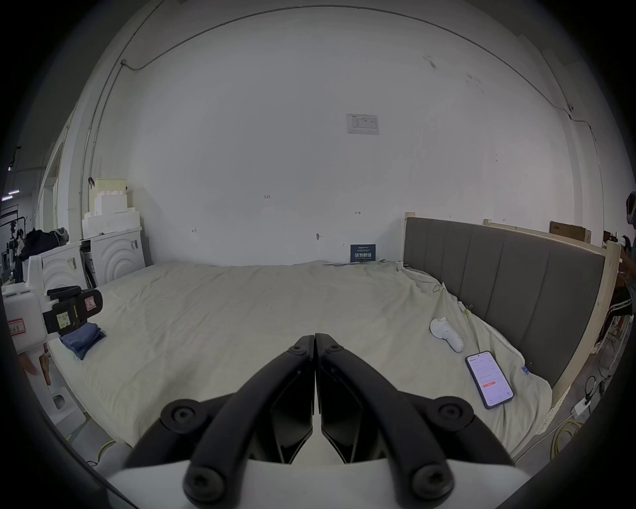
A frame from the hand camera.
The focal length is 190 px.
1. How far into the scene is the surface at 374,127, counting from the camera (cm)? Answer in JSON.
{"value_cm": 107.3}
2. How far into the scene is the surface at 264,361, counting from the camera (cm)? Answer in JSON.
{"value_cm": 39.8}
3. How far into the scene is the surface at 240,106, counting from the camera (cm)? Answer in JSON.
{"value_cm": 105.3}
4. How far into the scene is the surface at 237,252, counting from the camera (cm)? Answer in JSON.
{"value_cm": 129.4}
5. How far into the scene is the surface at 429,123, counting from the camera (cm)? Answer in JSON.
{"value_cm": 102.4}
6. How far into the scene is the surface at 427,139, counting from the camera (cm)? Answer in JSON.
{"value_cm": 105.9}
